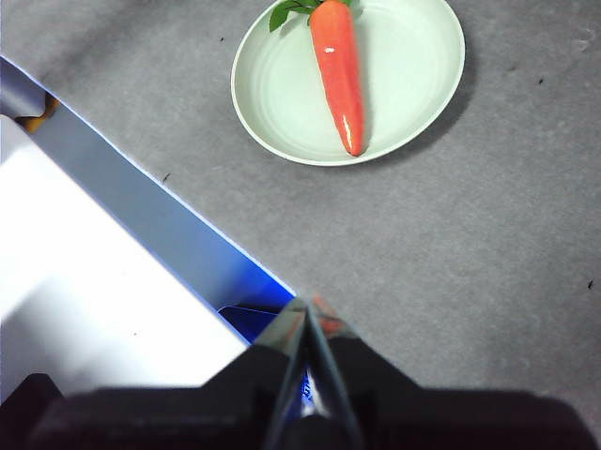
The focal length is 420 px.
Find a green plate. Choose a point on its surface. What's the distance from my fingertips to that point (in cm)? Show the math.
Where the fingertips would meet: pixel (307, 305), depth ~ 13.4 cm
Green plate: pixel (405, 84), depth ~ 36.3 cm
Ahead = object depth - fingertip depth = 36.3 - 13.4 = 22.9 cm
Right of the fingertips ~ 8.3 cm
Down from the fingertips ~ -14.5 cm
Straight-line distance = sqrt(ahead**2 + right**2 + down**2) = sqrt(22.9**2 + 8.3**2 + (-14.5)**2) = 28.3 cm
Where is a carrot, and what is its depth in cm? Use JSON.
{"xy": [340, 75], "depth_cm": 34.8}
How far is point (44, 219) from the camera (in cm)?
42.2
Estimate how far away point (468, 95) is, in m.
0.351
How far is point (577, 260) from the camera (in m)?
0.289
